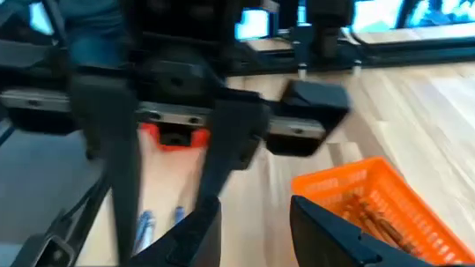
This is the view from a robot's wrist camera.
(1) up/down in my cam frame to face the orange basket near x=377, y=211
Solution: down
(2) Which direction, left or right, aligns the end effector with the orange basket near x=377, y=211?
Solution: right
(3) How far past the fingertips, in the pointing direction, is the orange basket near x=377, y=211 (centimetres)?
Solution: 18.7 cm
